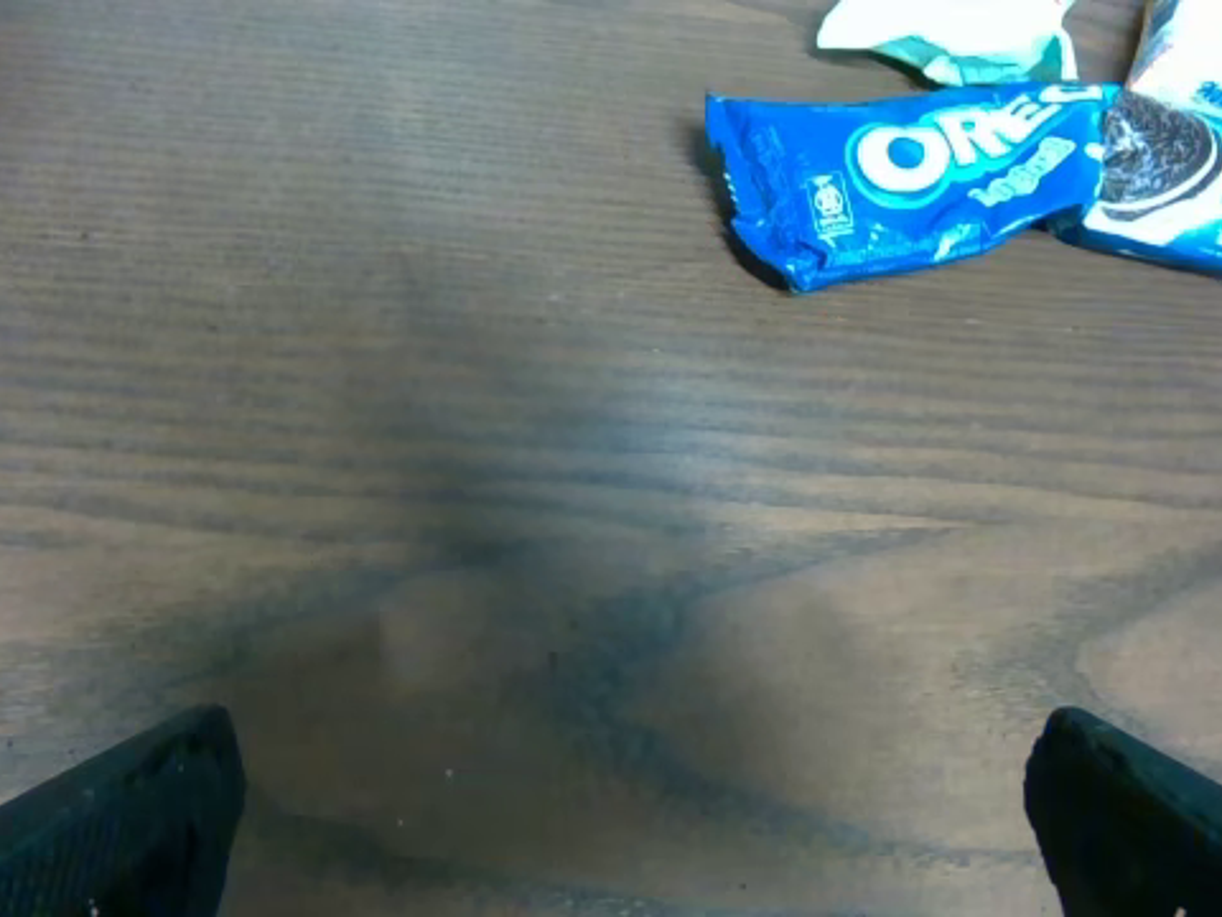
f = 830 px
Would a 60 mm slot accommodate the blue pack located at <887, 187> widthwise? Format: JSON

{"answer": true}

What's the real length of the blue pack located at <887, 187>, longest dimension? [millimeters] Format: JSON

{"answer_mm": 104}

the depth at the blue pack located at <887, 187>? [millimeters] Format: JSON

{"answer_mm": 216}

